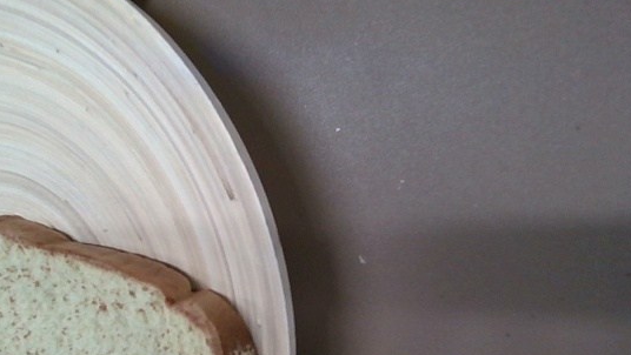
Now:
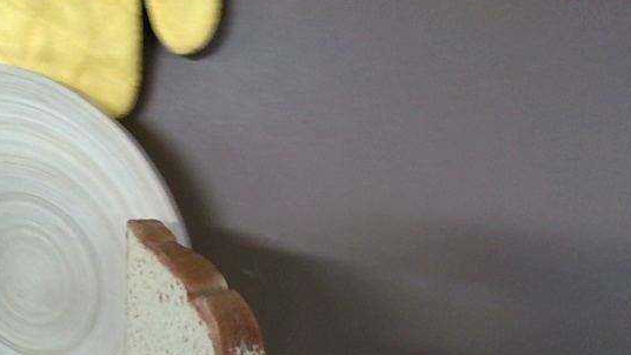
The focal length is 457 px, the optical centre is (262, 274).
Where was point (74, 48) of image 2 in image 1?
out of view
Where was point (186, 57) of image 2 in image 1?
out of view
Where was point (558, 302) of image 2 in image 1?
out of view
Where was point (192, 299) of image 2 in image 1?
moved
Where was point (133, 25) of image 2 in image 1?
out of view
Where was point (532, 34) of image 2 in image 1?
out of view
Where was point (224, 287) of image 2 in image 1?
moved
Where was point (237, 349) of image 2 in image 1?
moved
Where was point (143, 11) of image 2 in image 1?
out of view
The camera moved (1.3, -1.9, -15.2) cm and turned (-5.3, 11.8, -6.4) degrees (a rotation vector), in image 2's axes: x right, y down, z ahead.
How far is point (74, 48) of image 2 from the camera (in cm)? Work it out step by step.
Same point in image 1: out of view, so can't triangulate
Estimated depth ≈ 28.6 cm
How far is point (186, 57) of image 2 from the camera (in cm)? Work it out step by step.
Same point in image 1: out of view, so can't triangulate
Estimated depth ≈ 29.3 cm
